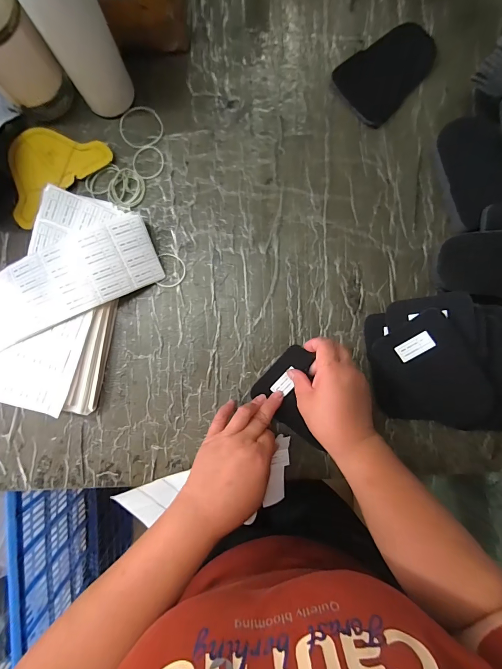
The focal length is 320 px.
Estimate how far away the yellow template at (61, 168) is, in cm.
40.2
